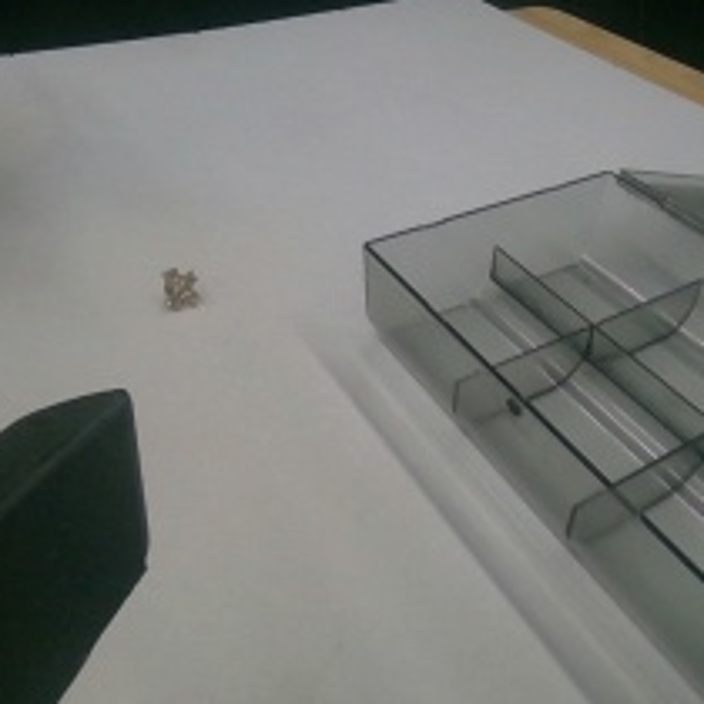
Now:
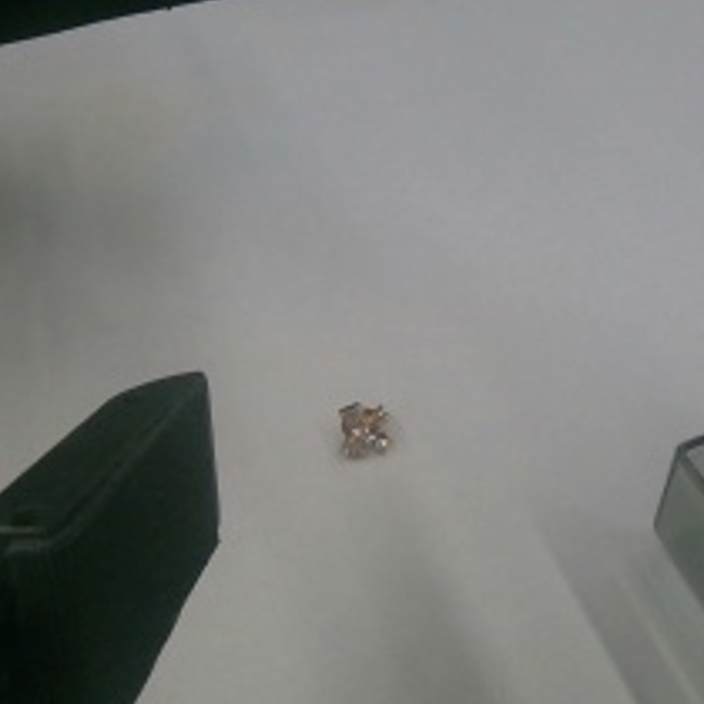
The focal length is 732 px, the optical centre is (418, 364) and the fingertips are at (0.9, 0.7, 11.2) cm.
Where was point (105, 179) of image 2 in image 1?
out of view
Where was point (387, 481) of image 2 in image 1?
[196, 320]
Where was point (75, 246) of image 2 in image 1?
out of view
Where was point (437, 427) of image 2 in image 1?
[231, 285]
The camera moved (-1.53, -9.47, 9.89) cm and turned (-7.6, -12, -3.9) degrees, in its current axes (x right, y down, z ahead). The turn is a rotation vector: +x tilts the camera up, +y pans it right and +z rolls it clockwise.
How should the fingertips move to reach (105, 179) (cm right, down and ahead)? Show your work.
Match in image 1: out of view, so can't triangulate
Estimated depth ~ 30.6 cm
Right of the camera = (x - centre x) * depth / focal length = (105 - 418) * 30.6 / 732 = -13.1 cm
Down from the camera = (y - centre y) * depth / focal length = (179 - 364) * 30.6 / 732 = -7.7 cm
Offset = (right, down, depth) - fingertips = (-13.1, -7.7, 30.6) - (0.9, 0.7, 11.2) = (-14.0, -8.4, 19.4) cm
Is that point where the fingertips would close? no
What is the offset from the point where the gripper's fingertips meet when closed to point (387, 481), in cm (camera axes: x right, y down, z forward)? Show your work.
Match in image 1: (196, 320)
Lens distortion: small
Without the rotation = (196, 320) rotated by (7.6, 12, 3.9) degrees = (360, 215)
Disparity in y = 215 - 481 = -266 px
Pixels from centre = 215 - 364 = -149 px
Depth = (focal length * move down - pixels from centre * move ahead) / disparity = (732 * (-9.47) - (-149) * 9.89) / (-266) = (-6932.04 - (-1473.61)) / (-266) = -5458.43 / (-266) = 20.5 cm
Right of the camera = (x - centre x) * depth / focal length = (387 - 418) * 20.5 / 732 = -0.9 cm
Down from the camera = (y - centre y) * depth / focal length = (481 - 364) * 20.5 / 732 = 3.3 cm
Offset = (right, down, depth) - fingertips = (-0.9, 3.3, 20.5) - (0.9, 0.7, 11.2) = (-1.8, 2.6, 9.3) cm
Is that point where the fingertips would close? no
